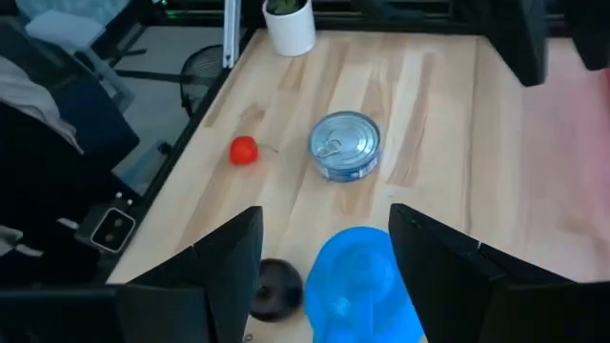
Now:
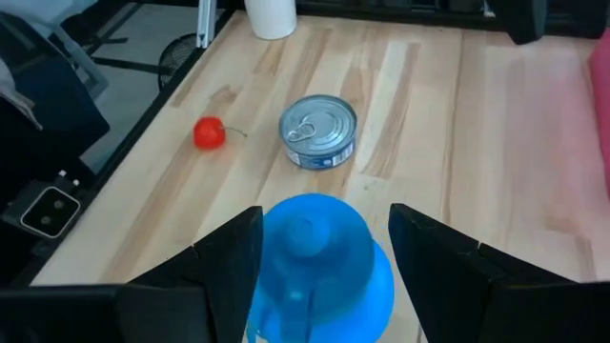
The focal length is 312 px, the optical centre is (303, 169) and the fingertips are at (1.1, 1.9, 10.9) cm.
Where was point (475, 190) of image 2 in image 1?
[494, 196]
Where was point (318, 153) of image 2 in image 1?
[346, 167]
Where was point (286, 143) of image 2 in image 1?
[315, 159]
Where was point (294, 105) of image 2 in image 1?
[320, 122]
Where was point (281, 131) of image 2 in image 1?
[310, 147]
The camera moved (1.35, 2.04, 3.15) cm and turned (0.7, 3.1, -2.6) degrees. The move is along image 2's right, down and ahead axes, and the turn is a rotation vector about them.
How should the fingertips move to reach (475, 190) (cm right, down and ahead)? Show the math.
Match in image 1: (494, 196)
Lens distortion: small
Without the rotation = (494, 196) rotated by (-0.7, -3.1, 2.6) degrees = (470, 207)
Disparity in y = 207 − 190 = 17 px
Pixels from centre = 207 − 169 = 38 px
Depth = (focal length × move down − pixels from centre × move ahead) ÷ disparity = (312 × 2.04 − 38 × 3.15) ÷ 17 = (636.48 − 119.7) ÷ 17 = 516.78 ÷ 17 = 30.4 cm
Right of the camera ≈ 16.9 cm
Down from the camera ≈ 2.1 cm
Offset = (right, down, depth) − fingertips = (16.9, 2.1, 30.4) − (1.1, 1.9, 10.9) = (15.8, 0.2, 19.5) cm
Between the fingers? no
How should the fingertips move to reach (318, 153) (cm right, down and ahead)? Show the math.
Match in image 1: (346, 167)
Lens distortion: small
Without the rotation = (346, 167) rotated by (-0.7, -3.1, 2.6) degrees = (329, 172)
Disparity in y = 172 − 153 = 19 px
Pixels from centre = 172 − 169 = 3 px
Depth = (focal length × move down − pixels from centre × move ahead) ÷ disparity = (312 × 2.04 − 3 × 3.15) ÷ 19 = (636.48 − 9.45) ÷ 19 = 627.03 ÷ 19 = 33.0 cm
Right of the camera = (x − centre x) × depth ÷ focal length = (318 − 303) × 33.0 ÷ 312 = 1.6 cm
Down from the camera = (y − centre y) × depth ÷ focal length = (153 − 169) × 33.0 ÷ 312 = -1.7 cm
Offset = (right, down, depth) − fingertips = (1.6, -1.7, 33.0) − (1.1, 1.9, 10.9) = (0.5, -3.6, 22.1) cm
Between the fingers? no
